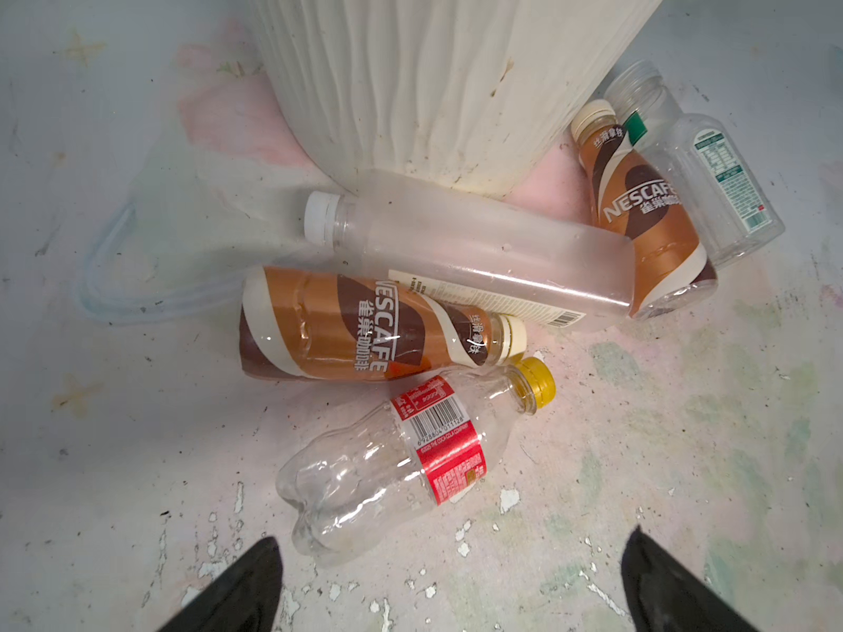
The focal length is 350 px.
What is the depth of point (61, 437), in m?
0.202
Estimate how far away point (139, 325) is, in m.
0.218
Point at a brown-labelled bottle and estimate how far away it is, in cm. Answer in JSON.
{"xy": [324, 325], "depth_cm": 17.9}
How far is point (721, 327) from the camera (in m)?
0.305
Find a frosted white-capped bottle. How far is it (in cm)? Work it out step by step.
Location: (472, 251)
Opposite edges: (306, 208), (632, 293)
Span in the image = sqrt((632 - 306)^2 + (293 - 208)^2) = 337 px
Actual span ≈ 20.4 cm
Distance = focal length * actual span / span in the image = 350 * 20.4 / 337 = 21.2 cm
